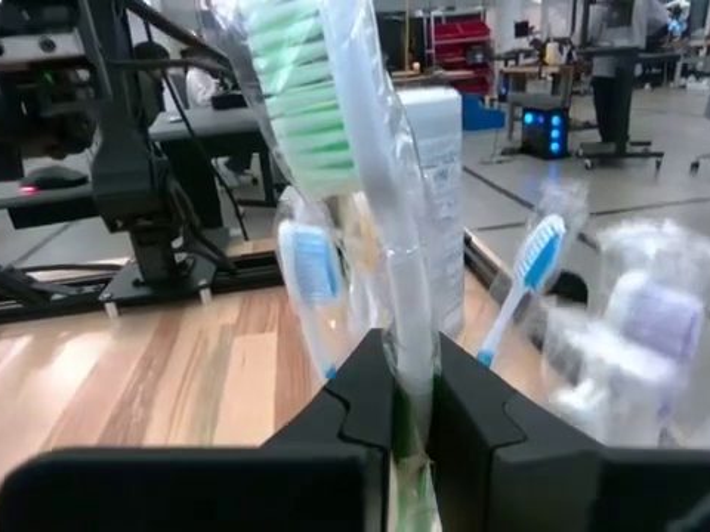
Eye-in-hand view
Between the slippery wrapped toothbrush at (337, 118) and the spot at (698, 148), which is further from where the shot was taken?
spot at (698, 148)
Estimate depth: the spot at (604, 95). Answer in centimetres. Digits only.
384.8
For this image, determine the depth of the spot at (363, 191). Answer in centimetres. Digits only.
7.3
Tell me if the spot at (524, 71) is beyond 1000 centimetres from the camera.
no
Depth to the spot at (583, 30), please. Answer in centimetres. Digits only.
372.1
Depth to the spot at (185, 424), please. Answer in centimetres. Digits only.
36.5
